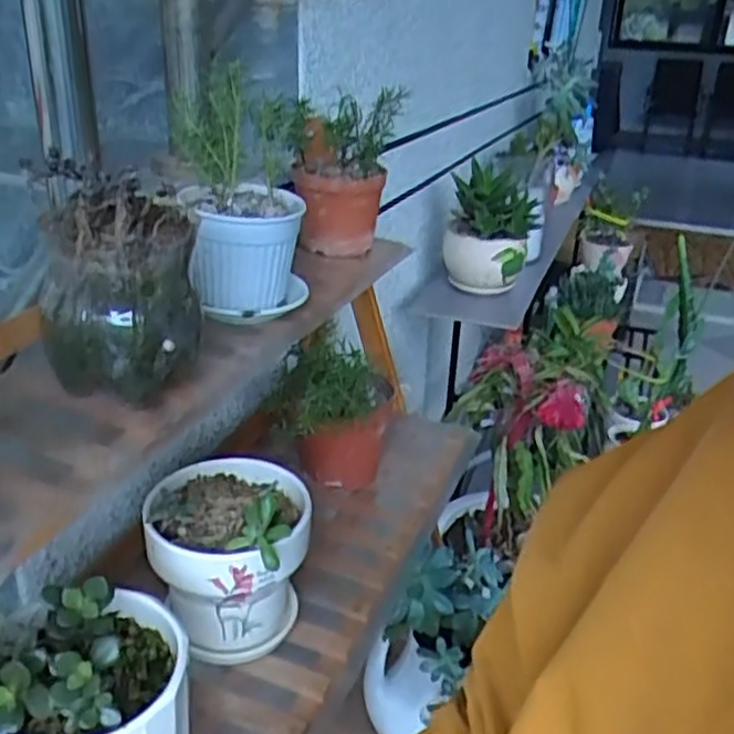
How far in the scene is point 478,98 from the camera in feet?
5.446

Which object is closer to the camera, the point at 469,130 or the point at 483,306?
the point at 483,306

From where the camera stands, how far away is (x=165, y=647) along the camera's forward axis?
492 millimetres

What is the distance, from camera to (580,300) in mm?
1572

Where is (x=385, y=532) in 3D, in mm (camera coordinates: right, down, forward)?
(18, 167, 779)

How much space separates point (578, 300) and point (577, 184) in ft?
1.690

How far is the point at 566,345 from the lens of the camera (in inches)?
50.53

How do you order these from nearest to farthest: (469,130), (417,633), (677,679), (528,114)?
(677,679)
(417,633)
(469,130)
(528,114)

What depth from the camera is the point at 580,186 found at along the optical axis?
1.974 m

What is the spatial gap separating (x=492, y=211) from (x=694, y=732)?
3.745 feet

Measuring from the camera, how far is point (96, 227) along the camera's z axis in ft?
1.536

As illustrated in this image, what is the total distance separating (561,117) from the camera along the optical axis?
1984 mm

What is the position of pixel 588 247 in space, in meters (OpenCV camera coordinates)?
(0.604, -0.327, 2.100)

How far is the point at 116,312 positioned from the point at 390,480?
18.43 inches

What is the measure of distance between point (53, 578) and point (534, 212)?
964 mm

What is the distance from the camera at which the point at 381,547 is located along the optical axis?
755mm

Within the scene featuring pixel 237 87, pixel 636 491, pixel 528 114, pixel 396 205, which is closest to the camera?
pixel 636 491

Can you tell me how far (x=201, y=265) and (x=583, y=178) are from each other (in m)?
1.602

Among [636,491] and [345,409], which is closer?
[636,491]

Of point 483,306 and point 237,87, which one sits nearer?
point 237,87

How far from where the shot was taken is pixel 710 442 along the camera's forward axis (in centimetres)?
24.1

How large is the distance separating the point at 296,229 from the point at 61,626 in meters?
0.341

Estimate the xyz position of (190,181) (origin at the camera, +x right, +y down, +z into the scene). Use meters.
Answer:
(-0.149, -0.156, 0.650)
